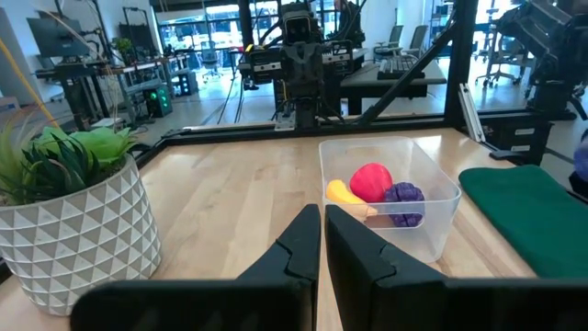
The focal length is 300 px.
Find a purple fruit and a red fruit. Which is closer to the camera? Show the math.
Purple fruit: pixel (405, 192), depth ~ 37.0 cm
Red fruit: pixel (370, 182), depth ~ 41.1 cm
Compare the depths: 37.0 < 41.1
Answer: purple fruit
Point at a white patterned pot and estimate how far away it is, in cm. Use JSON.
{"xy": [80, 243], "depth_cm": 27.0}
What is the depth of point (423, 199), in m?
0.367
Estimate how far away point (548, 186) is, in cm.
42.2
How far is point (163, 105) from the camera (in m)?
4.267
